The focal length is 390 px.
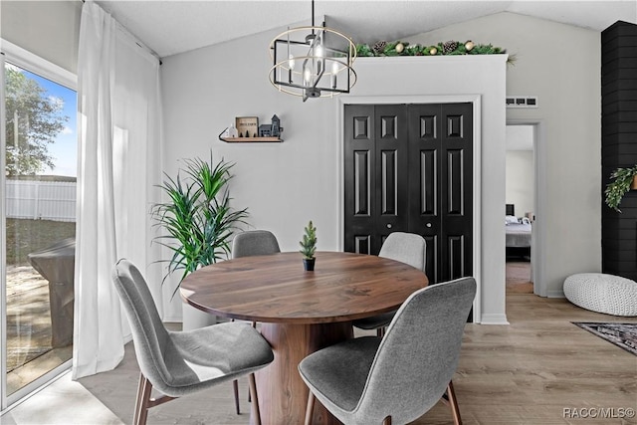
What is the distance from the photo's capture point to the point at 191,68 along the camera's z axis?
3.82 metres

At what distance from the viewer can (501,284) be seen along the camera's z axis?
3.65 metres

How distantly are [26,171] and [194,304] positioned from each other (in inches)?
63.9

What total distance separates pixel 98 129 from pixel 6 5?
0.82m

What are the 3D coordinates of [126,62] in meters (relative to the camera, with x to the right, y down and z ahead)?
(-1.56, -1.22, 3.16)

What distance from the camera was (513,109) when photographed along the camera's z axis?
4488 millimetres

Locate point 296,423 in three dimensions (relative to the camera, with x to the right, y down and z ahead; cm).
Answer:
(-10, 94, 174)

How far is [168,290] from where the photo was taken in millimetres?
3838

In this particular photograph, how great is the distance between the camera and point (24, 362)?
2309 mm

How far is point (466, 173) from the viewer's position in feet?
11.9

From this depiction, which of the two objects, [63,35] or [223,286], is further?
[63,35]

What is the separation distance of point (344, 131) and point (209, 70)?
147 centimetres

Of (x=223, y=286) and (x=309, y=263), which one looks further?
(x=309, y=263)

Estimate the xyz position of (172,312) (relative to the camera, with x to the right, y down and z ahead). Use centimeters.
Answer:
(-144, 98, 382)

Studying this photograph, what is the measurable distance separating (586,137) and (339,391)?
4.62m

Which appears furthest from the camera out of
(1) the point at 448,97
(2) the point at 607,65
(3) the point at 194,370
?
(2) the point at 607,65

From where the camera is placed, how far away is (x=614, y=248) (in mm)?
4285

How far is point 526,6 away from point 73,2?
169 inches

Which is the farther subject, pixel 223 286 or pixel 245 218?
pixel 245 218

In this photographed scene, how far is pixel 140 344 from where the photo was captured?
1377 mm

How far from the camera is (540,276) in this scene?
459 centimetres

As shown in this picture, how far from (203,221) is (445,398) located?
262 centimetres

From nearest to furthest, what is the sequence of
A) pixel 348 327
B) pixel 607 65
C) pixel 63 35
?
pixel 348 327
pixel 63 35
pixel 607 65
